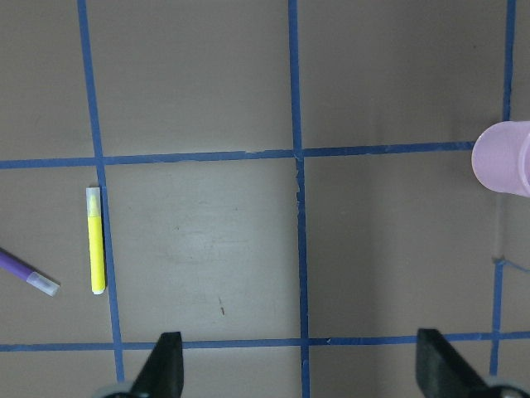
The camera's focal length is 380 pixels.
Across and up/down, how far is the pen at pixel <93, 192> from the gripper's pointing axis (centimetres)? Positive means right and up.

-22.4, 3.2

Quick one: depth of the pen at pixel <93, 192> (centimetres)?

46.1

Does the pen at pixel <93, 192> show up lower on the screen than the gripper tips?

no

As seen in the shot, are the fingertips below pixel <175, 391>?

no

